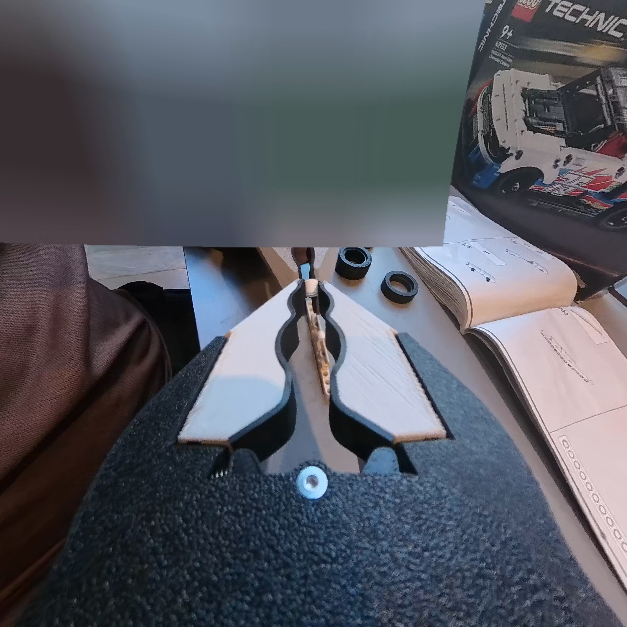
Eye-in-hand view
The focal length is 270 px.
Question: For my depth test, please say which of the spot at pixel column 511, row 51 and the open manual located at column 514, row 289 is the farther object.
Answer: The spot at pixel column 511, row 51 lies farther out.

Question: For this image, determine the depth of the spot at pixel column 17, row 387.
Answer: Around 17.2 centimeters.

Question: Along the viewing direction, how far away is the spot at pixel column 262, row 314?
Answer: 10.9 centimeters or so.

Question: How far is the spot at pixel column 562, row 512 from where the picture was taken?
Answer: Depth: 21.7 centimeters.

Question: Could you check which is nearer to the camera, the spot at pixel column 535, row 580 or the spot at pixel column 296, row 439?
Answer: The spot at pixel column 535, row 580.

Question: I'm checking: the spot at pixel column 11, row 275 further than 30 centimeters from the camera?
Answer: no

